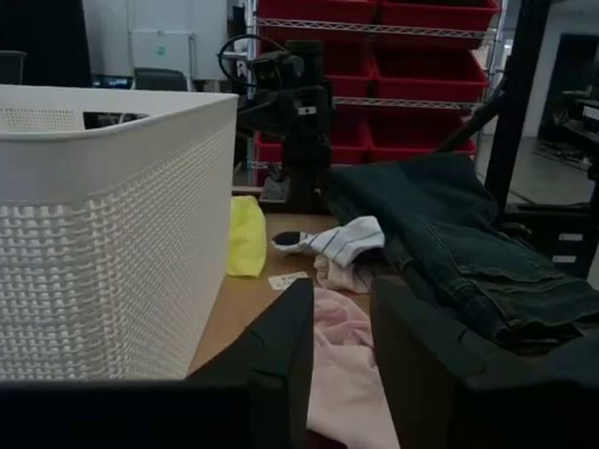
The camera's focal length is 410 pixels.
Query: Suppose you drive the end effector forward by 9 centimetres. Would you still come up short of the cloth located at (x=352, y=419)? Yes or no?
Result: yes
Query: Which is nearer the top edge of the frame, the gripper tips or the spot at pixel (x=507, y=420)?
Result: the gripper tips
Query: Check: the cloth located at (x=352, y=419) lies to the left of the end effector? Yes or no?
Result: no
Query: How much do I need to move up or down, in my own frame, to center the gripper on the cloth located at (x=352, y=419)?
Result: down: 17.5 centimetres
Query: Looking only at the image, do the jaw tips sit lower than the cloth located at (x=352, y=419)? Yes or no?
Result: no
